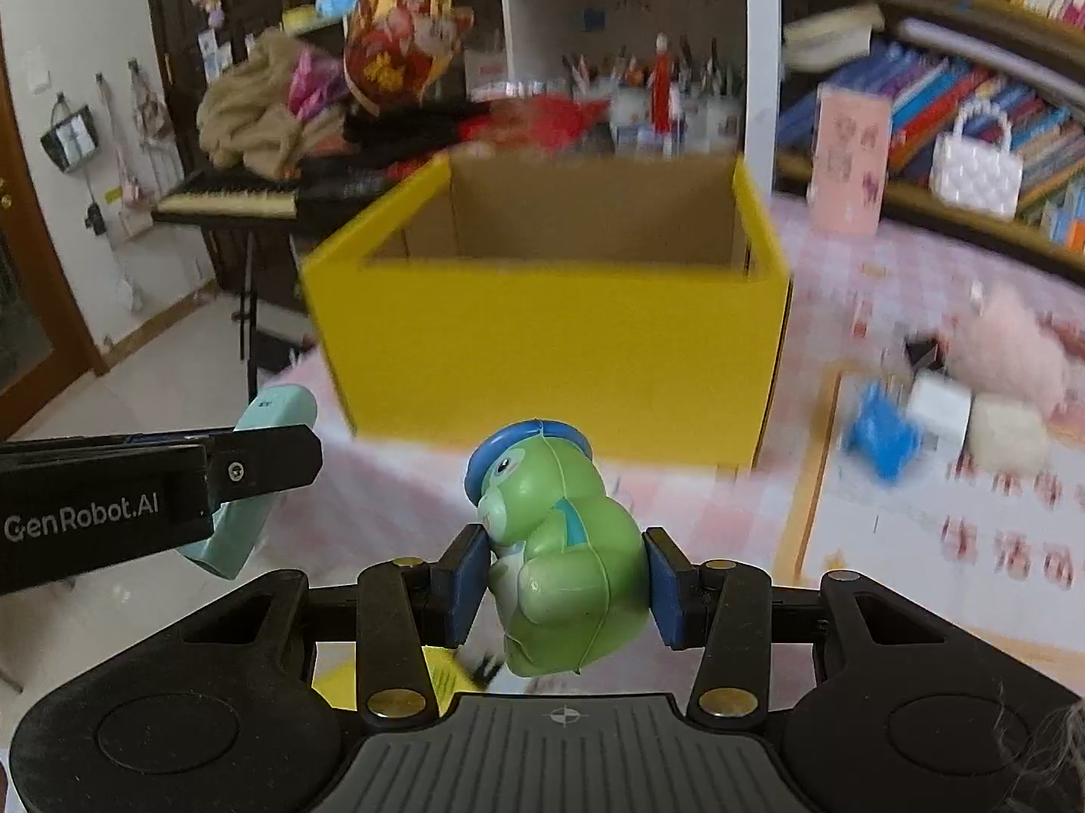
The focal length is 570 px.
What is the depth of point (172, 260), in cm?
200.9
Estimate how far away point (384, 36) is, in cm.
72.3
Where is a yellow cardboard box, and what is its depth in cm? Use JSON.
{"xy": [616, 300], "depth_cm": 24.4}
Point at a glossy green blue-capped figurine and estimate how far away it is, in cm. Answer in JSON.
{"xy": [570, 569], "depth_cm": 11.6}
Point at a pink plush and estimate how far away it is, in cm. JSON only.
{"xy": [1003, 351], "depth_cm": 29.1}
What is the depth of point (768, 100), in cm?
59.5
